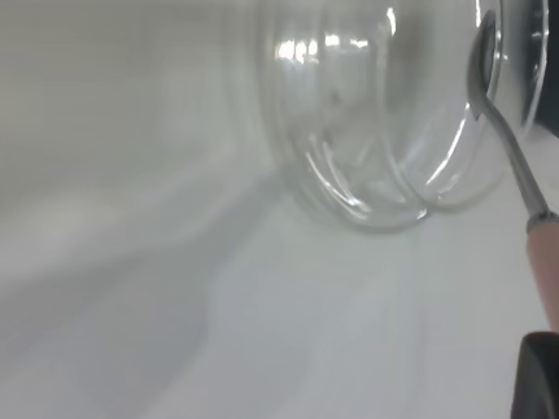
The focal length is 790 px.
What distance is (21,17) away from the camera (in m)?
0.127

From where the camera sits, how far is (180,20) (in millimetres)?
155

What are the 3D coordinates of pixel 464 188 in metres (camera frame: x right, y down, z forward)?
(0.066, -0.007, 0.279)

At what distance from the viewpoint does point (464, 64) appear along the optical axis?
0.266 metres

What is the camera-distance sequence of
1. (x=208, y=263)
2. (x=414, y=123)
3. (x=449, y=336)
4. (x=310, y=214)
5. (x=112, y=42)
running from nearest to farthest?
1. (x=112, y=42)
2. (x=208, y=263)
3. (x=310, y=214)
4. (x=414, y=123)
5. (x=449, y=336)

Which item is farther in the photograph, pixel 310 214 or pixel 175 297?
pixel 310 214

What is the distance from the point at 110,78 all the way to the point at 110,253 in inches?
1.26

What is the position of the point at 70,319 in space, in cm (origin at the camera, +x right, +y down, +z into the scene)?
(-3.7, 2.0, 14.2)

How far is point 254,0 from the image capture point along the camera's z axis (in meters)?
0.175

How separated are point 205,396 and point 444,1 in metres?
0.147

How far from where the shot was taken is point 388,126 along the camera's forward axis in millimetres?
230

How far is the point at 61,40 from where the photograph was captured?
0.438ft

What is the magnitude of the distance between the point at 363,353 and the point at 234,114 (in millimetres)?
97

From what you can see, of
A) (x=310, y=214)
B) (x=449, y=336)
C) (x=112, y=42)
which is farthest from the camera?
(x=449, y=336)

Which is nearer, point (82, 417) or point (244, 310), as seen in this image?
point (82, 417)

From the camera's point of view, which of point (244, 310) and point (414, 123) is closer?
point (244, 310)

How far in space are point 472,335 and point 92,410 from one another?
0.193m

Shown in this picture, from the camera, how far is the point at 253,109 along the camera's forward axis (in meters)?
0.178

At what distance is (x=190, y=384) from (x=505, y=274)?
0.195m

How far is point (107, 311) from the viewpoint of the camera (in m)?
0.149

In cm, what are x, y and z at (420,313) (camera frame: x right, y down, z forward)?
(4.8, 3.5, 26.6)

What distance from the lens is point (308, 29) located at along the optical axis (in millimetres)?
193

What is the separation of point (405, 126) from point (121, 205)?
0.114 metres
